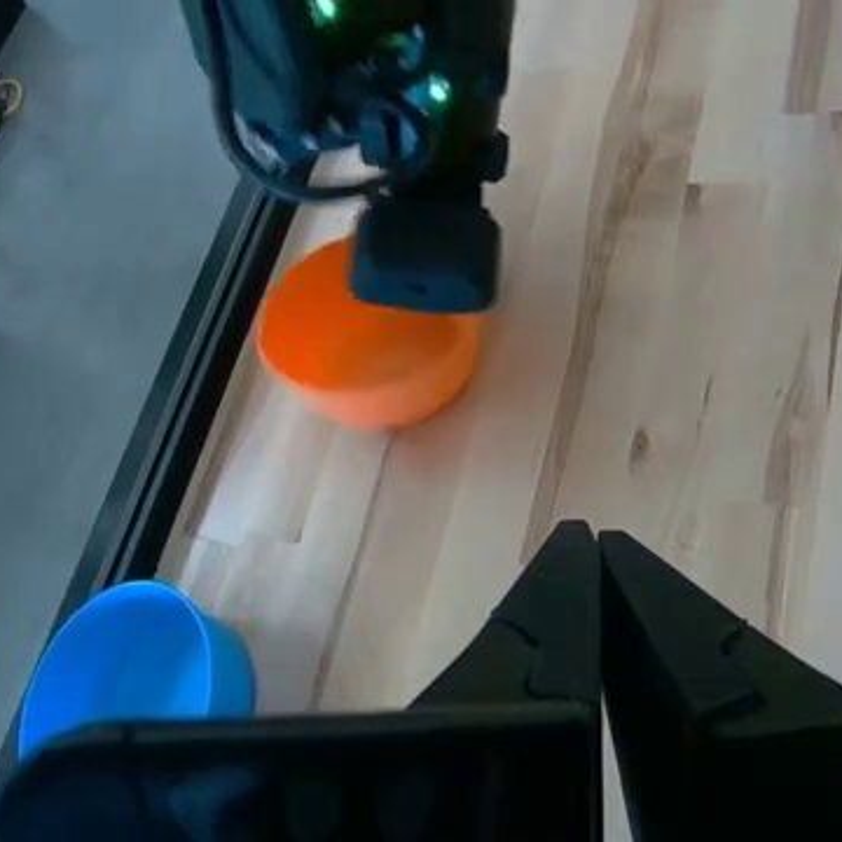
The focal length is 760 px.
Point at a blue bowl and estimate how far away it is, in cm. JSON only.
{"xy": [141, 663], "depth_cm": 41.6}
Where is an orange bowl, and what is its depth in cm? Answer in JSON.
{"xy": [375, 361], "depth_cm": 44.7}
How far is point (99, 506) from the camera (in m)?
1.826
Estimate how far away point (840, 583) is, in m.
0.316
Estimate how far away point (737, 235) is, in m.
0.396
